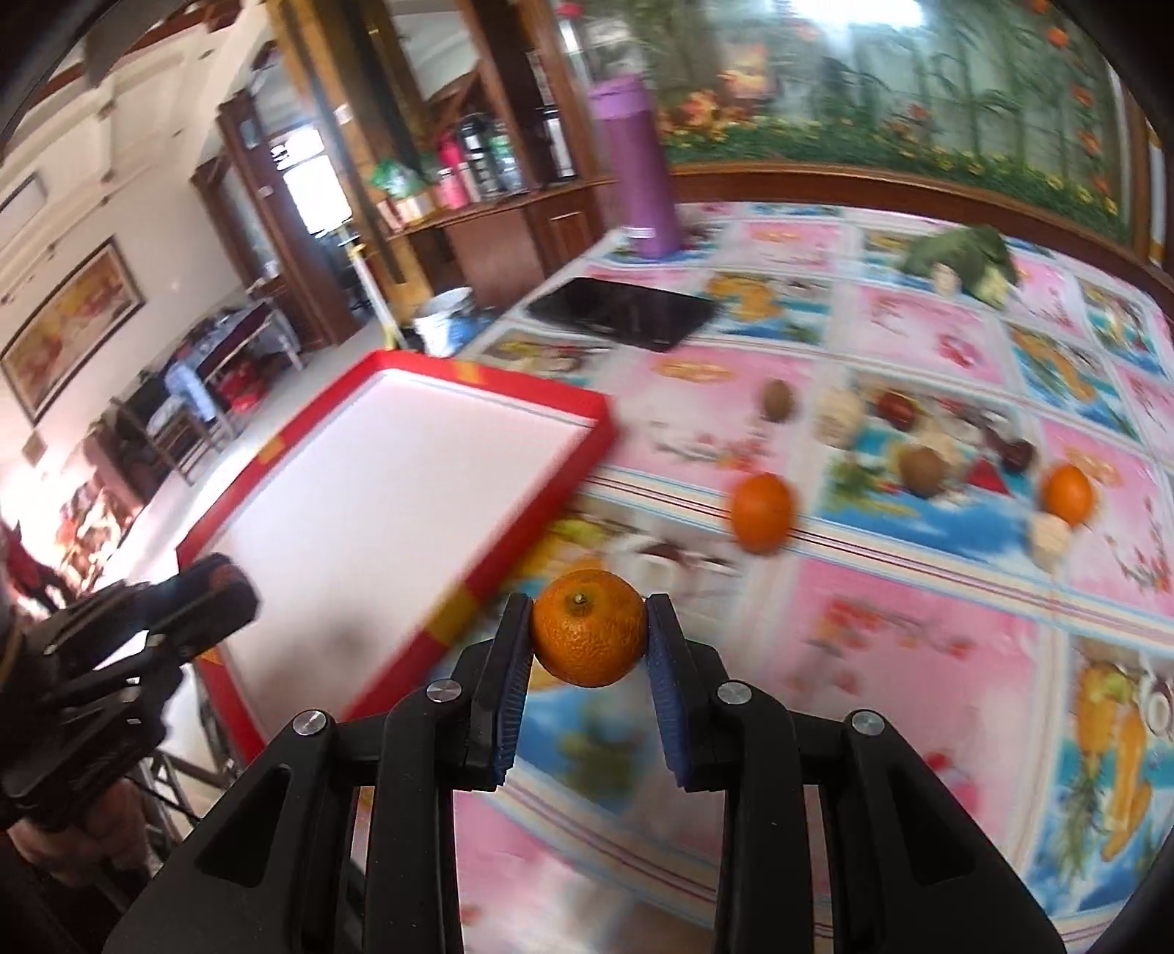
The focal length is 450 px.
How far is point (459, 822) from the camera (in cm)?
13.4
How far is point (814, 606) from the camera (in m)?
0.161
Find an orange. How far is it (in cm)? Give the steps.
Position in the image: (588, 634)
Endpoints: (531, 628), (645, 628)
Apparent span = 645 - 531 = 114 px
Actual span: about 2.9 cm
Depth = focal length * actual span / apparent span = 450 * 2.9 / 114 = 11.4 cm
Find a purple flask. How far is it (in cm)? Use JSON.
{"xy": [621, 104], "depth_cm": 33.3}
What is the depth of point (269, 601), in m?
0.230
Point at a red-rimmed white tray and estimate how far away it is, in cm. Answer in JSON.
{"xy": [373, 525], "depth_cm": 25.3}
